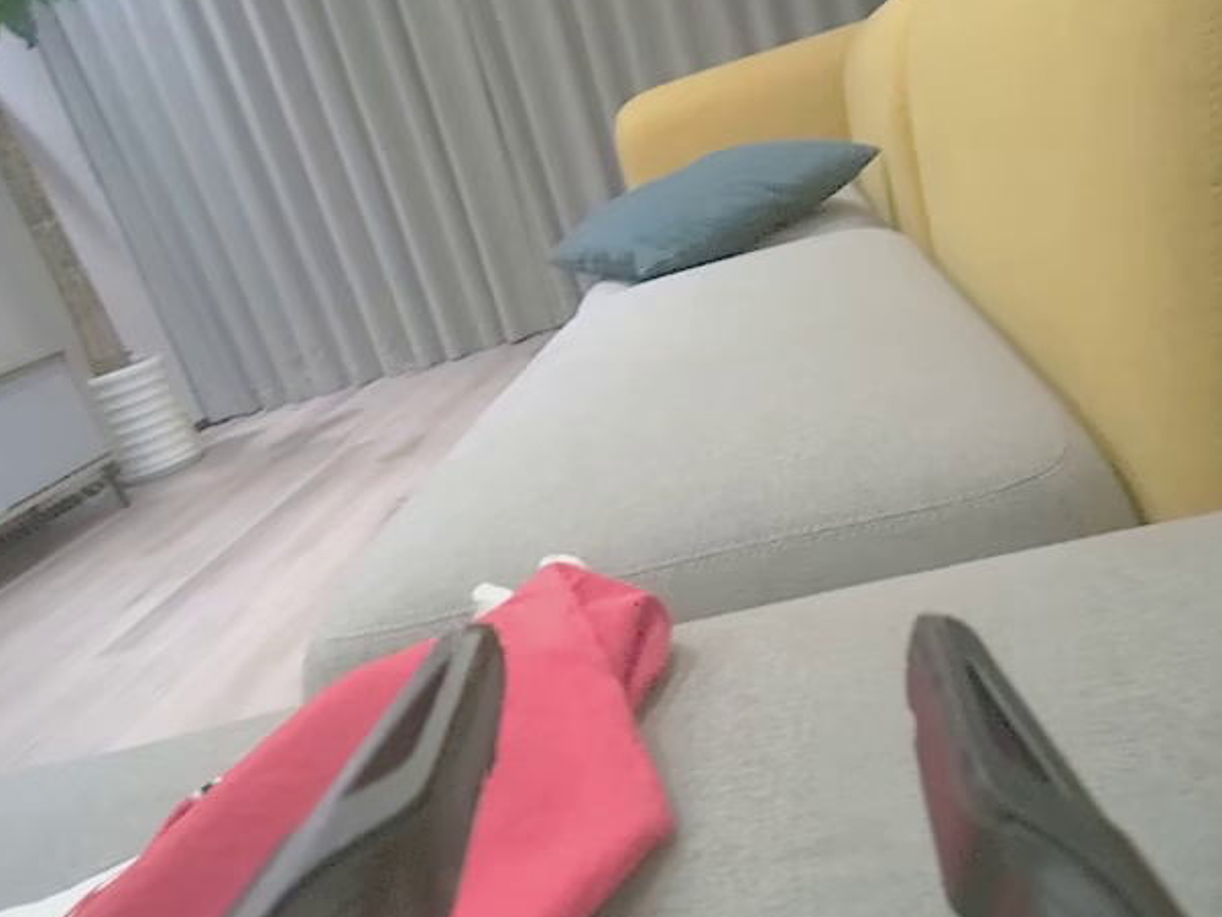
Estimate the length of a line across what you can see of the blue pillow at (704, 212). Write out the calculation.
Real size ≈ 52.8 cm
Endpoints: (576, 271), (857, 143)
Apparent size = √((857 - 576)² + (271 - 143)²) = 309 px
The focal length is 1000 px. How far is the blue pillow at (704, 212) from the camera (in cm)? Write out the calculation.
Depth = focal length × real size / apparent size = 1000 × 52.8 / 309 = 170.9 cm
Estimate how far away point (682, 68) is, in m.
3.431
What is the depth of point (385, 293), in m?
3.826
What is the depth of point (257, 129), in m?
3.617
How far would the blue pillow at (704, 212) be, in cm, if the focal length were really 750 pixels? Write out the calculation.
Depth = focal length × real size / apparent size = 750 × 52.8 / 309 = 128.2 cm
